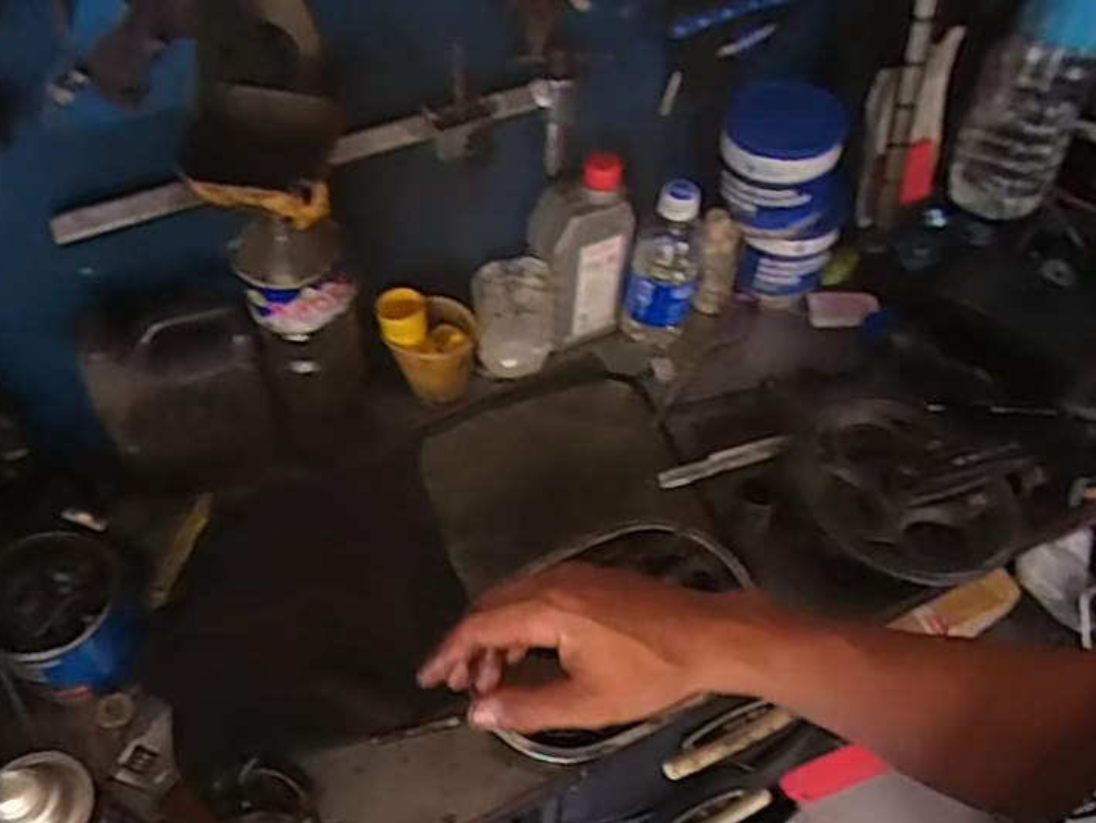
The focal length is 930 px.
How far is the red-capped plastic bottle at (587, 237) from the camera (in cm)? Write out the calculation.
Edge pixels: (569, 179), (604, 335)
Real span ≈ 14.3 cm
Span in pixels = sqrt((604 - 569)^2 + (335 - 179)^2) = 160 px
Depth = focal length * real span / span in pixels = 930 * 14.3 / 160 = 83.1 cm
